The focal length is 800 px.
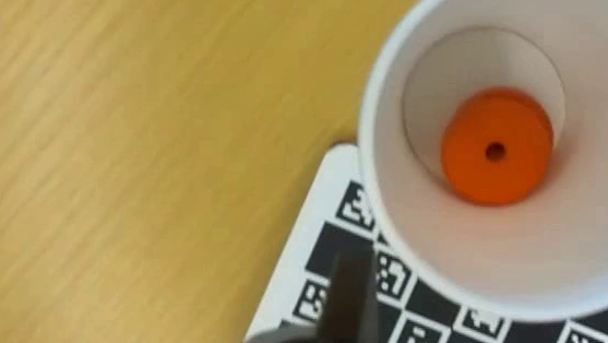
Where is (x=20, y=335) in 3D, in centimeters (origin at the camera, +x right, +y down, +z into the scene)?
(-10.4, 6.1, 32.2)

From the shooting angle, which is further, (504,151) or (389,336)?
(389,336)

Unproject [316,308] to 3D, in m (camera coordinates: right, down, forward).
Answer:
(0.005, 0.051, 0.299)

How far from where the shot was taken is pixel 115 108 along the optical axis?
304mm

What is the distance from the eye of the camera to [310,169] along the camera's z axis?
0.987 feet

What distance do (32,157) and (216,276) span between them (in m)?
0.078

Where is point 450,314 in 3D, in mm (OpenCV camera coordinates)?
(55, 53, 295)

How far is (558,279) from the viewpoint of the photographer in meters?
0.205

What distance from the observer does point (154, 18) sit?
0.976ft

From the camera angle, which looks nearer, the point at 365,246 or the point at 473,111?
the point at 473,111

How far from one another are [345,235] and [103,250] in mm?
90

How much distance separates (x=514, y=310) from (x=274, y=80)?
0.140m

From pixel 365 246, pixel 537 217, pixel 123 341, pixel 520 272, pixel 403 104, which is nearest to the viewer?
pixel 520 272

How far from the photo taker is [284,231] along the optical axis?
306 mm

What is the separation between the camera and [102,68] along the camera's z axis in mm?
302

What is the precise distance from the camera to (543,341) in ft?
0.964

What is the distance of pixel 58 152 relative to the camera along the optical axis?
30.8cm

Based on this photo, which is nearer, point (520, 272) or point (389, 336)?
point (520, 272)

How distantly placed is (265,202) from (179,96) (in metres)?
0.049

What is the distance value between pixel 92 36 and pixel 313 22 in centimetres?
7.8

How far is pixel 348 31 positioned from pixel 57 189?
0.395 feet

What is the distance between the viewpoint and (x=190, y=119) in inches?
11.90

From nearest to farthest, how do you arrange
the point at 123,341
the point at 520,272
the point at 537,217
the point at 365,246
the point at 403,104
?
1. the point at 520,272
2. the point at 537,217
3. the point at 403,104
4. the point at 365,246
5. the point at 123,341
